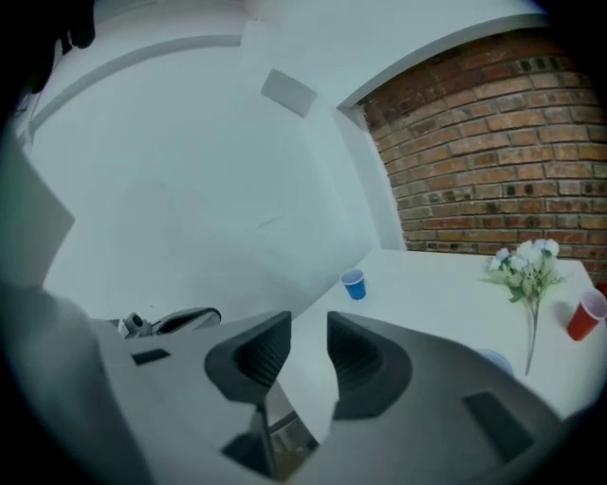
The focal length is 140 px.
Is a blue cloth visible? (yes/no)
no
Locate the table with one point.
(426, 295)
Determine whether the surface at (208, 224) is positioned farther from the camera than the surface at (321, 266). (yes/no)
no
